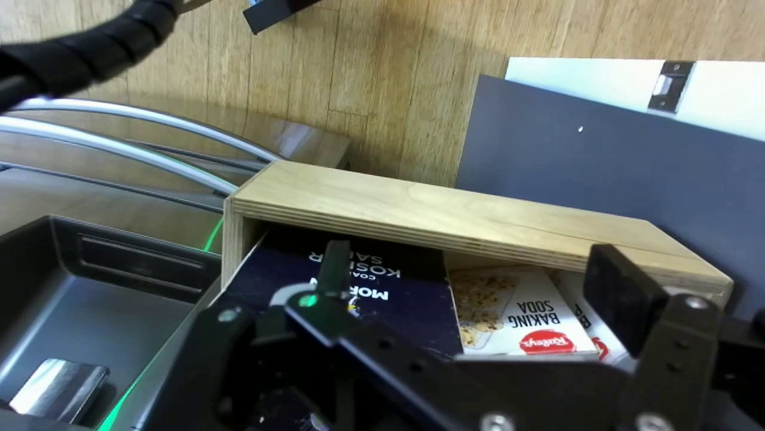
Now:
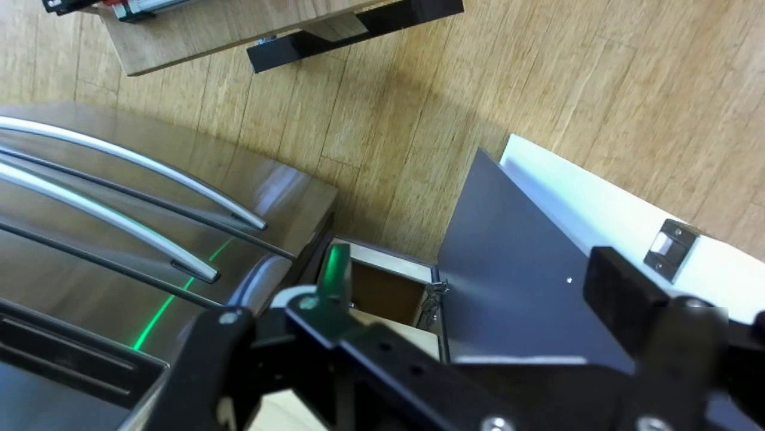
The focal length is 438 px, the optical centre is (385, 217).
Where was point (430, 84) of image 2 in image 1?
[424, 21]
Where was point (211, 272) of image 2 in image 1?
hidden
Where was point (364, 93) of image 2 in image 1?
[361, 40]
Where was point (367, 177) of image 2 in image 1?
[376, 124]
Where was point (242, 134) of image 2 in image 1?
[251, 100]
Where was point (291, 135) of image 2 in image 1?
[297, 94]
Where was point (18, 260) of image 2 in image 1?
[82, 196]
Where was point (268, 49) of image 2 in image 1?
[262, 10]
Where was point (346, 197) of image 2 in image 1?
[359, 146]
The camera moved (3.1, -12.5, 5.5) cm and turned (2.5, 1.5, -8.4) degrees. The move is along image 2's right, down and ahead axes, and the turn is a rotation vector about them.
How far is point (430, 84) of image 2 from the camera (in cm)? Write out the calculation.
Same point in image 1: (424, 21)
Lens distortion: small
Without the rotation = (424, 21) rotated by (-2.5, -1.5, 8.4) degrees = (438, 51)
Disparity in y = 51 - 84 = -33 px
Pixels from centre = 51 - 217 = -166 px
Depth = (focal length * move down - pixels from centre * move ahead) / disparity = (438 * (-12.5) - (-166) * 5.5) / (-33) = (-5475 - (-913)) / (-33) = -4562 / (-33) = 138.2 cm
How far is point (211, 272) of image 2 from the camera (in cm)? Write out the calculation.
Same point in image 1: hidden, so can't triangulate
Depth ≈ 69.9 cm
